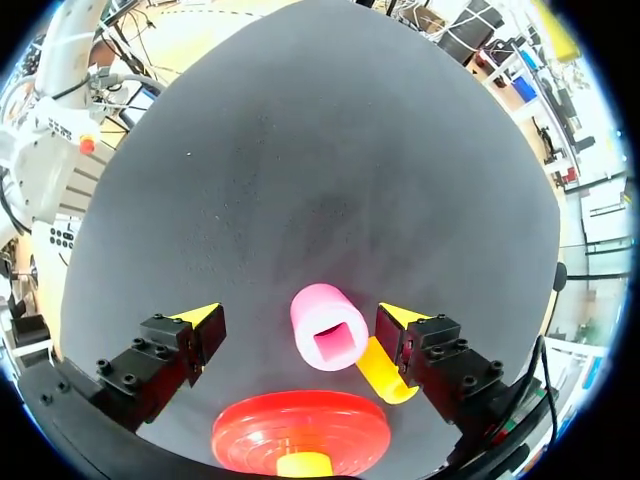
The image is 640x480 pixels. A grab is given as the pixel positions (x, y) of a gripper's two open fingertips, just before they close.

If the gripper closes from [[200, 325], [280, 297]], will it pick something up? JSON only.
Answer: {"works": false, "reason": "finger_hits_object"}

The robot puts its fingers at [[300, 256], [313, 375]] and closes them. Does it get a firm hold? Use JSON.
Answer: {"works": true}

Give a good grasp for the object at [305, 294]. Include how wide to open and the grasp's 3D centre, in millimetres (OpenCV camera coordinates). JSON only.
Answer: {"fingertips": [[280, 337], [366, 299]], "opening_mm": 55, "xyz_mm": [9, 49, 114]}

